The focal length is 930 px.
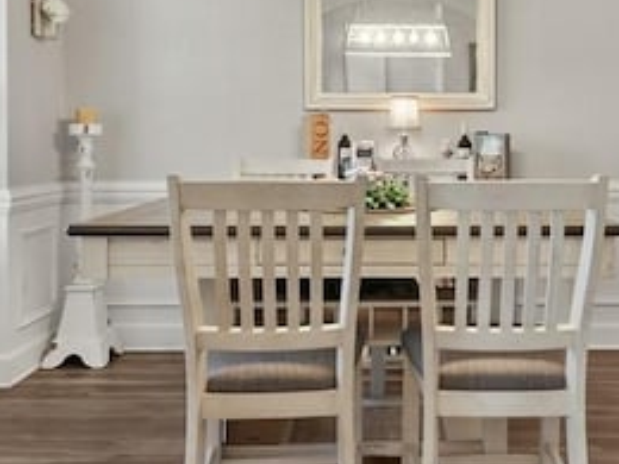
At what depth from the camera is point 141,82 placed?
4.98m

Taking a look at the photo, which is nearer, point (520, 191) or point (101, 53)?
point (520, 191)

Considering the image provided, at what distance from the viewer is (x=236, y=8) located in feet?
16.0

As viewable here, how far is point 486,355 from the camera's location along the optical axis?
2368 millimetres

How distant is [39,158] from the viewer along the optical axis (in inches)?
185

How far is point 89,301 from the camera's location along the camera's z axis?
187 inches

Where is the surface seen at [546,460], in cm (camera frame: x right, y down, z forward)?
(68, 65, 268)

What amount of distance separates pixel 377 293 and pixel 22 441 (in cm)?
166

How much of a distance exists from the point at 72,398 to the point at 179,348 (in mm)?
900

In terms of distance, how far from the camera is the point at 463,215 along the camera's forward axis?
2064 millimetres

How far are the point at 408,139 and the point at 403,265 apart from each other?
7.38 feet

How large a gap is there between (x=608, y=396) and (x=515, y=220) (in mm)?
2188

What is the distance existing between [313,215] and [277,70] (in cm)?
291

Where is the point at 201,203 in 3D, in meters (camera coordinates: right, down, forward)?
(-0.24, -0.07, 2.14)

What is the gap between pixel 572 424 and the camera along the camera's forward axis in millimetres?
2246

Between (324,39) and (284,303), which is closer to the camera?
(284,303)

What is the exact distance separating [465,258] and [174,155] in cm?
310

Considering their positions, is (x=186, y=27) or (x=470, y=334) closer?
(x=470, y=334)

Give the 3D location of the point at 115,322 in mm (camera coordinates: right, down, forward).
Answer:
(-1003, 459, 5108)

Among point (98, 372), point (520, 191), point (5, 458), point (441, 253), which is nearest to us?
point (520, 191)

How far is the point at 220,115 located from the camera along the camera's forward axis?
497cm

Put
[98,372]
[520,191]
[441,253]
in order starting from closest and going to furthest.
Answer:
[520,191] → [441,253] → [98,372]

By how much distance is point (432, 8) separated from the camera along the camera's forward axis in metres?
3.83
